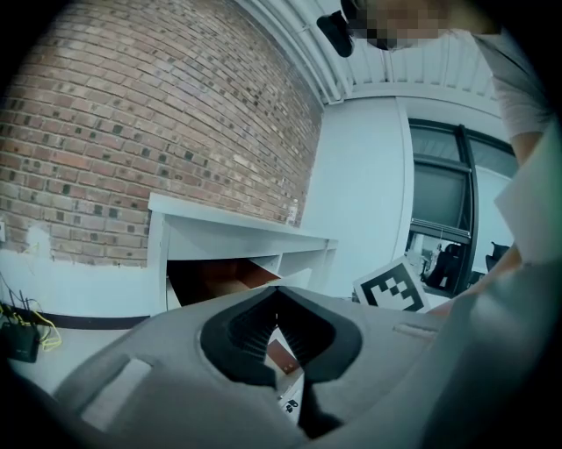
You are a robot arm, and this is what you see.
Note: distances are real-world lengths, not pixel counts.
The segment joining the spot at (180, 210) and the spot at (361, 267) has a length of one hundred forty-four centimetres.
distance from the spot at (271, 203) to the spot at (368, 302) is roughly one hundred eight centimetres
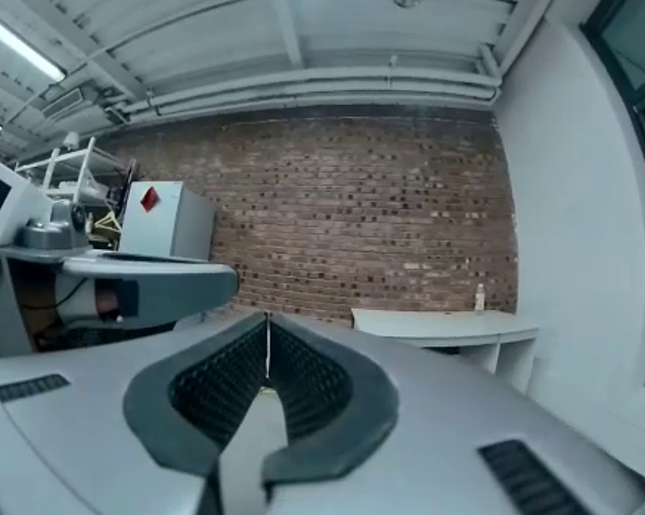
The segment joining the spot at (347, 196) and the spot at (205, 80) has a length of one hundred ninety-five centimetres.
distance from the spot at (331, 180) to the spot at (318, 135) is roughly forty-seven centimetres
